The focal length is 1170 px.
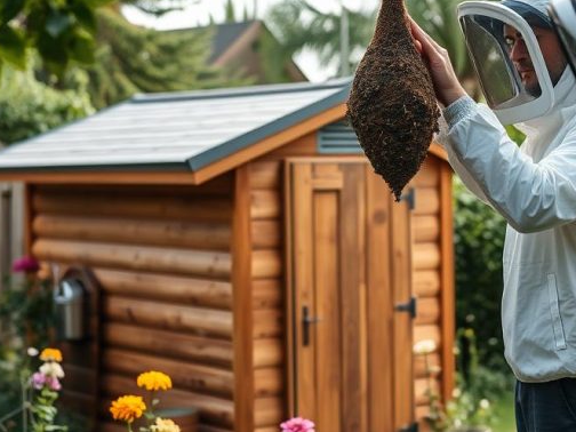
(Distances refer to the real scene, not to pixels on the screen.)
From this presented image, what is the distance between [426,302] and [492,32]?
5218 millimetres

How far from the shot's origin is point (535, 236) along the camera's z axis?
11.0 feet

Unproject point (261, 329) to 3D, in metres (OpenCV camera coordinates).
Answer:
(-0.17, 0.74, 7.63)

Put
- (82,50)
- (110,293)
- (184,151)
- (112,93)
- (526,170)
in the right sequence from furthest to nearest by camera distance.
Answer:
(112,93) → (110,293) → (184,151) → (526,170) → (82,50)

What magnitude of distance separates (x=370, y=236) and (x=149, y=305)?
170 centimetres

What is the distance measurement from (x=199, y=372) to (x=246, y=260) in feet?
3.02

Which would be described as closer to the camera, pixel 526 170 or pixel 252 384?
pixel 526 170

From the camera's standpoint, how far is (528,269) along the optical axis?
3351mm

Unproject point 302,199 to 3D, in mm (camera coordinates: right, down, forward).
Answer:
(95, -109, 7675)

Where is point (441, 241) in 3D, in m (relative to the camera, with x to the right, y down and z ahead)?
(1.13, 0.19, 8.57)

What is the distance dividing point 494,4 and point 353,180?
4.66 meters

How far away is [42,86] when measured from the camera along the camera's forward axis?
18.1 m

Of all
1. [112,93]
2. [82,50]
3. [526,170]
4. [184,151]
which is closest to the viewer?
[82,50]

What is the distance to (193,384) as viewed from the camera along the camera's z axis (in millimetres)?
7958

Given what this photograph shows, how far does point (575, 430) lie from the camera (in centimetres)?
322

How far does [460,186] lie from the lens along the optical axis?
12.4m

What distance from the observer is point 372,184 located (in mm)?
8000

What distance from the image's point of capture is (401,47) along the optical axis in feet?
10.4

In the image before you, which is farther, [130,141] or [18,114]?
[18,114]

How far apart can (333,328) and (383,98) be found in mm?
4825

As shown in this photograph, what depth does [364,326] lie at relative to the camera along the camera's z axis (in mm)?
7978

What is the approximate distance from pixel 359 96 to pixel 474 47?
51cm
